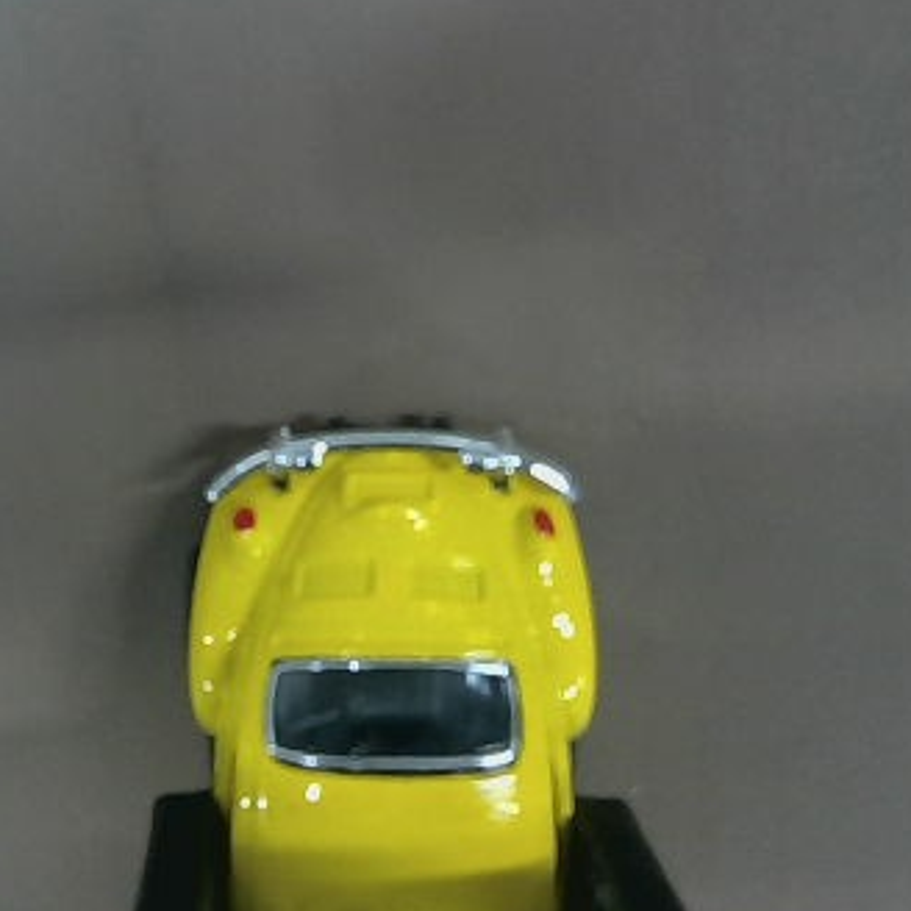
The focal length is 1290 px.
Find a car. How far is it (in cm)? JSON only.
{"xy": [387, 617], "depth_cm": 13.8}
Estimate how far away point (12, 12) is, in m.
0.140
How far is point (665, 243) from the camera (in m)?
0.141
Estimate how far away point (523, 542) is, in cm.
14.5
